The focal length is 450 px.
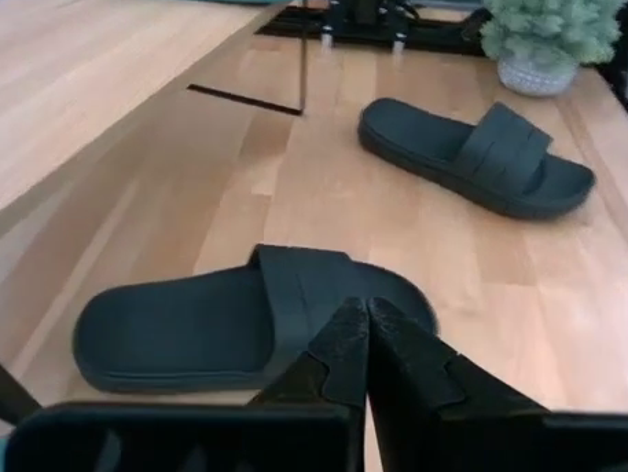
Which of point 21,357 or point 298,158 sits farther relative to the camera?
point 298,158

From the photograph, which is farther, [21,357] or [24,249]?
[24,249]

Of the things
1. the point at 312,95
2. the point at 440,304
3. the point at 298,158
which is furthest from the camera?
the point at 312,95

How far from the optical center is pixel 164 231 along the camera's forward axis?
382mm

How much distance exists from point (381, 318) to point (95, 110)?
22.3 cm

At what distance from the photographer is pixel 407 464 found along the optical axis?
2.52 inches

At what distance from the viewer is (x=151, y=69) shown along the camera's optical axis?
282mm

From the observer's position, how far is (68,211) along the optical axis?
392mm

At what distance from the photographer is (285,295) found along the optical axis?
266 mm

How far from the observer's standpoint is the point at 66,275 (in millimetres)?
342

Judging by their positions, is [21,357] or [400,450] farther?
[21,357]

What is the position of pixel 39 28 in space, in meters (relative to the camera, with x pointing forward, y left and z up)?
(0.314, 0.196, 0.148)

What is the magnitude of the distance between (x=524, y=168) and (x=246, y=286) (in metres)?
0.27

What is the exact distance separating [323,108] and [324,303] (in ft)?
1.09

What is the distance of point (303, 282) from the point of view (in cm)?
27.7

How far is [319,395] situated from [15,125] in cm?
24.4

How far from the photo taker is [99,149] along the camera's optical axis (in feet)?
0.77

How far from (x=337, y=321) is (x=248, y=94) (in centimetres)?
51.1

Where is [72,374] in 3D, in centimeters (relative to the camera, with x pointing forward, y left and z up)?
(28.7, 15.8, -9.1)

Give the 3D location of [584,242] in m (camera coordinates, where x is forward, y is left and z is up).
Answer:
(0.404, -0.247, -0.006)

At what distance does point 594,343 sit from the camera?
0.33 metres

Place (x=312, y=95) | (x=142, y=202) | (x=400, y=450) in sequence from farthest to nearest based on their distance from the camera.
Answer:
(x=312, y=95) > (x=142, y=202) > (x=400, y=450)

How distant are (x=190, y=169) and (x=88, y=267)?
142 millimetres
